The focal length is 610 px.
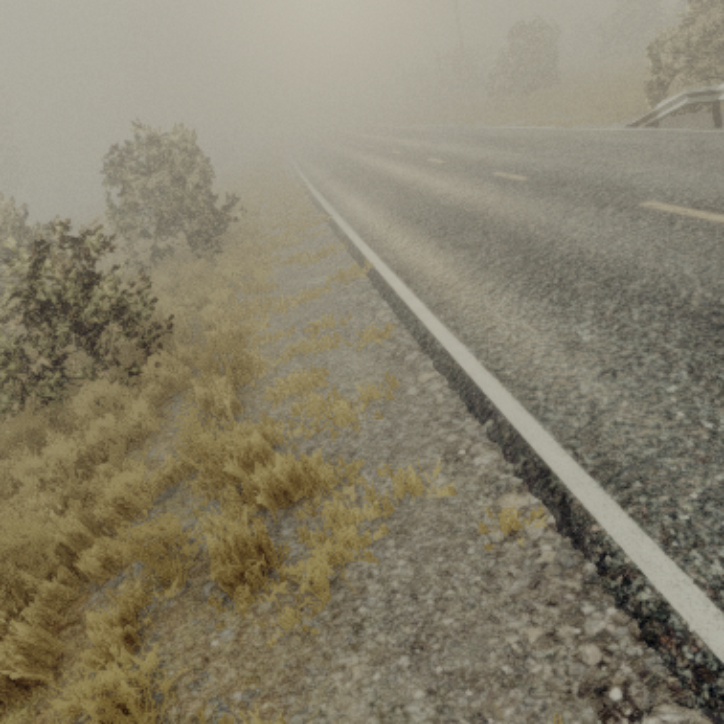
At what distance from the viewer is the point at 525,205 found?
10748mm

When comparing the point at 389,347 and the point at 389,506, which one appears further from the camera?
the point at 389,347

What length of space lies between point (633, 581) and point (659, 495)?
67 cm

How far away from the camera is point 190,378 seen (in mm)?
8356

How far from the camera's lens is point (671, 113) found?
1398cm

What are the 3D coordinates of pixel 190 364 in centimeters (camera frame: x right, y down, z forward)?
(-255, 5, 899)

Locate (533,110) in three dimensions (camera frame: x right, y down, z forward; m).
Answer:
(6.89, -10.16, 25.28)

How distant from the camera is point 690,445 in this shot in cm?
409

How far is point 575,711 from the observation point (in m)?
2.91

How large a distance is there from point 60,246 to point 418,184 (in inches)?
381

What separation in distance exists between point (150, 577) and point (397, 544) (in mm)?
1982

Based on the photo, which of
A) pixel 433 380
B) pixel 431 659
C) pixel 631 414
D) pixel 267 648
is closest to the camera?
pixel 431 659

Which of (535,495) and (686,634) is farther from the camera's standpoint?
(535,495)

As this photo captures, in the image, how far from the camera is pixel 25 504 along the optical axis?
6268mm

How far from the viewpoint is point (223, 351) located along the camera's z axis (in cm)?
750

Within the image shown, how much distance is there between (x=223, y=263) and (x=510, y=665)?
11967mm

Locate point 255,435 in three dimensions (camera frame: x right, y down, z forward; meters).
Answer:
(-0.97, 0.67, 5.49)

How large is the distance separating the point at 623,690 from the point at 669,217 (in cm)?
673

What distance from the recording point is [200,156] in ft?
52.5

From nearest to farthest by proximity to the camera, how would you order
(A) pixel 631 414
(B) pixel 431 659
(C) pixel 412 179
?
(B) pixel 431 659 < (A) pixel 631 414 < (C) pixel 412 179

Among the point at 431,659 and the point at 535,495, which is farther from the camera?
the point at 535,495

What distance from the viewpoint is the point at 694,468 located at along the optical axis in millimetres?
3898
